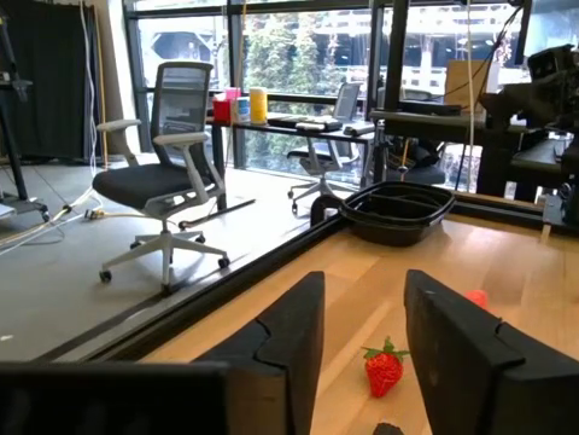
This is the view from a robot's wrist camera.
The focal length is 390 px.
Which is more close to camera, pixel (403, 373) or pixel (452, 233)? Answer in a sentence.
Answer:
Pixel (403, 373) sits closer.
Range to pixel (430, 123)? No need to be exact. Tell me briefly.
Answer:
Maybe 1023 millimeters.
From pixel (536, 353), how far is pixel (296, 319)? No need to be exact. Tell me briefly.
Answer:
About 41 millimeters, straight-line.
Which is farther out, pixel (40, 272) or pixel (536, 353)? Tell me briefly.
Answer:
Farther: pixel (40, 272)
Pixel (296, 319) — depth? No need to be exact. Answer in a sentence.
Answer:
The camera is 75 millimeters from pixel (296, 319).
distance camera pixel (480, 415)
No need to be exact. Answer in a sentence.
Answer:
Its depth is about 60 millimeters.
